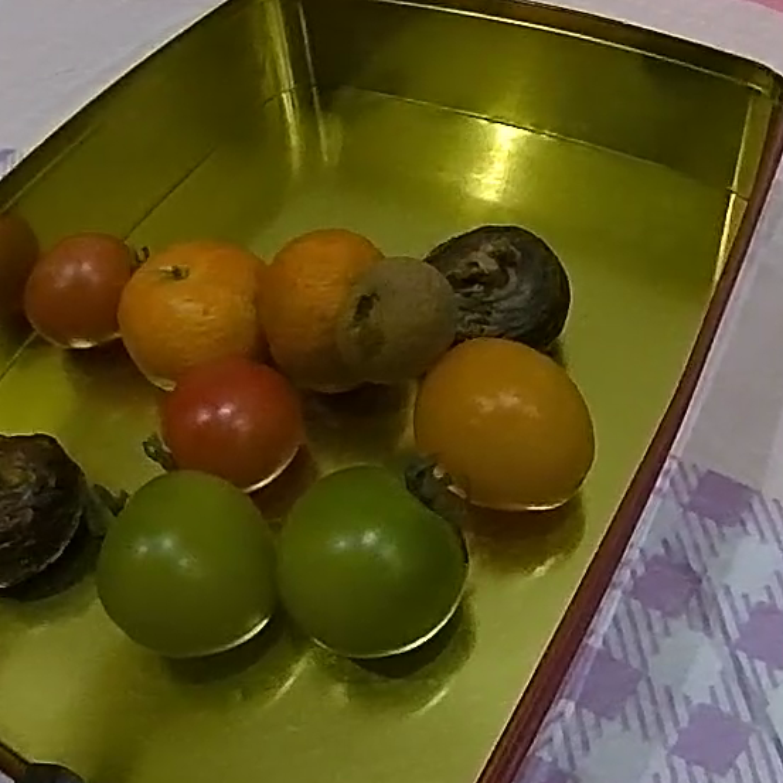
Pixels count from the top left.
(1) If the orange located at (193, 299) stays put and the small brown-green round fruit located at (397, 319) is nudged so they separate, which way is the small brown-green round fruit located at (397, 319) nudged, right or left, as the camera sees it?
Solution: Right
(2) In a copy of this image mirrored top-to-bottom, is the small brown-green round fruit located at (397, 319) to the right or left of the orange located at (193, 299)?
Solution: Right
